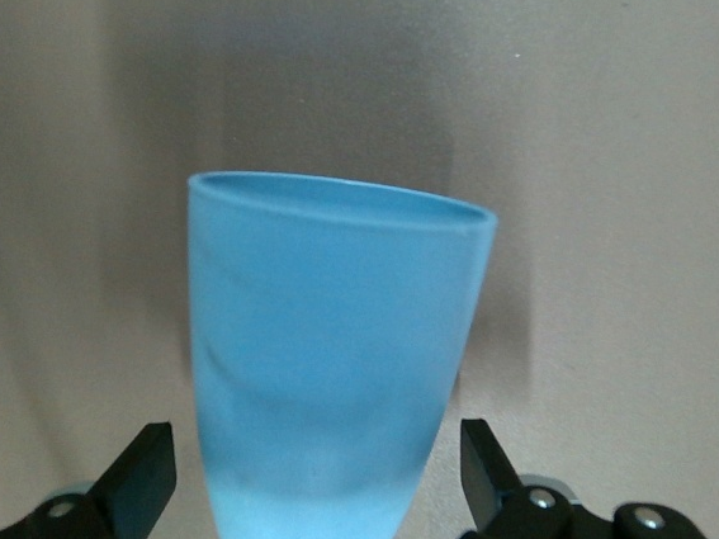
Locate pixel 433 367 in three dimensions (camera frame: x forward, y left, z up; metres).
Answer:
(0.146, -0.022, -0.029)

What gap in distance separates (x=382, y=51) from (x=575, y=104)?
6.4 centimetres

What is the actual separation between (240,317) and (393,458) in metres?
0.06

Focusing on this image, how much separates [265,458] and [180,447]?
51 mm

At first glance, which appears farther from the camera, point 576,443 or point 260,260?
point 576,443

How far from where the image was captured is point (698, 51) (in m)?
0.15

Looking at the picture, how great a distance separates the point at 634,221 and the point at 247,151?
128 millimetres

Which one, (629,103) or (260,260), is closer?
(260,260)

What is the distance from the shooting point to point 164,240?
170 mm

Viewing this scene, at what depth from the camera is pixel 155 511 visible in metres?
0.14

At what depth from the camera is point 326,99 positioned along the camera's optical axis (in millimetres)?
162

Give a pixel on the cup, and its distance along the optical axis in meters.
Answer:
[335,373], 0.136 meters

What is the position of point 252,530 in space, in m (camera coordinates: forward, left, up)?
(0.146, 0.032, -0.078)

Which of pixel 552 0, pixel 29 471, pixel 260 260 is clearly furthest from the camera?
pixel 29 471

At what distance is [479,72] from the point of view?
0.16 meters

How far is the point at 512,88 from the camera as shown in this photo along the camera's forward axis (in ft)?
0.52

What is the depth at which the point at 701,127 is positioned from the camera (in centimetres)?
15.3

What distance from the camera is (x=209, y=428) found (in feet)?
0.49
